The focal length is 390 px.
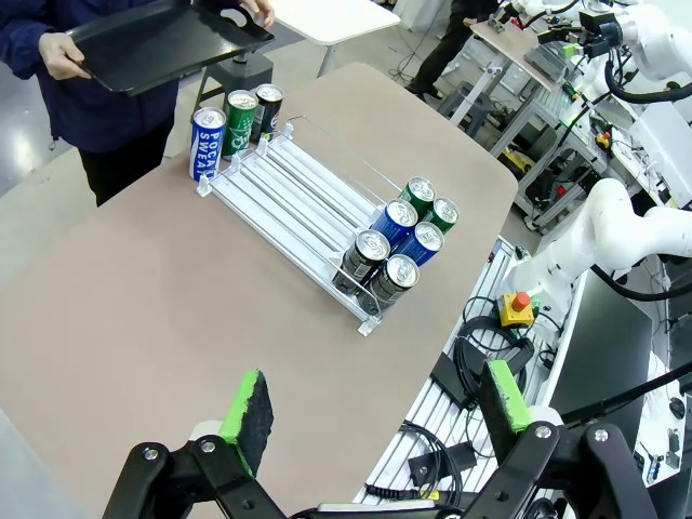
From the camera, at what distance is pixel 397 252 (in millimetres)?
618

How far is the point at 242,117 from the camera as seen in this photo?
2.009ft

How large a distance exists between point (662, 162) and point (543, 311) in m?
1.842

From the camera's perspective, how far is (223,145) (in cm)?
66.4

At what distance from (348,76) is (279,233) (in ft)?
1.921

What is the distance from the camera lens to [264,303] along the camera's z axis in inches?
23.12

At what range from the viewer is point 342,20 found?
119.9cm

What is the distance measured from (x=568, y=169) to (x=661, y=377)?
2.188 metres

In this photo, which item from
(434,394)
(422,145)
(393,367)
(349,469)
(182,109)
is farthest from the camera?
(182,109)

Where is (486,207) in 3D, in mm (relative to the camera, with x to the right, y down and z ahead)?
(344, -140, 910)

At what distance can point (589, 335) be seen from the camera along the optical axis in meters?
0.935

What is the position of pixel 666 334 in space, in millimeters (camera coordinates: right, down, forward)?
(2770, 605, 2521)

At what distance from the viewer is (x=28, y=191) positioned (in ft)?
4.432

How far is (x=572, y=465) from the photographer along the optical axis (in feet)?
0.281

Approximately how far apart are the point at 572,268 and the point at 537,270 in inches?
3.88

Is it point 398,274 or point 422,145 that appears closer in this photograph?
point 398,274

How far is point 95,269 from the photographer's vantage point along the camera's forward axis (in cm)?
50.9

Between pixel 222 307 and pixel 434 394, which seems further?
pixel 434 394

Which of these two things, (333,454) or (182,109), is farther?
(182,109)

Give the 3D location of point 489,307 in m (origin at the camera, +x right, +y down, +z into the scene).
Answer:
(0.367, 0.110, 0.950)

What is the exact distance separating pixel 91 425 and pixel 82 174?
1.543m

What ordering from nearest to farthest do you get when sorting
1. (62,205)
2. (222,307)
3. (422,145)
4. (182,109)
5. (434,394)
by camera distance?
1. (222,307)
2. (434,394)
3. (422,145)
4. (62,205)
5. (182,109)

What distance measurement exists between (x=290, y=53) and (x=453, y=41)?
3.750 ft
